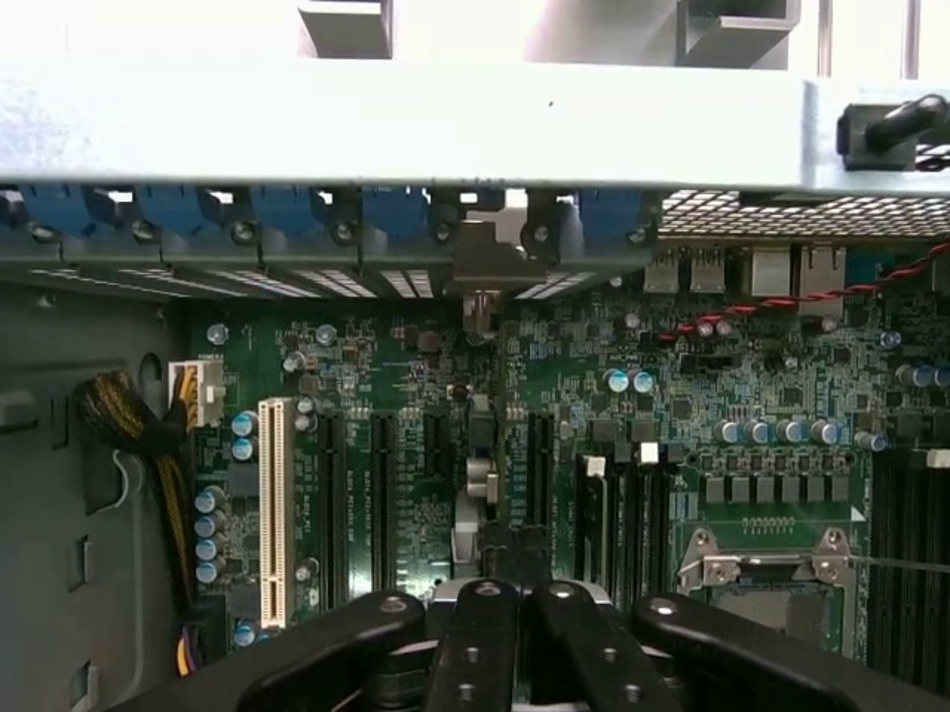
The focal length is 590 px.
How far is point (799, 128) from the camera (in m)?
0.082
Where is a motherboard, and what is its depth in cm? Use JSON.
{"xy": [698, 463], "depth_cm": 23.3}
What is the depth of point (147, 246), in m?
0.117
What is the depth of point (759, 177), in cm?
8.1
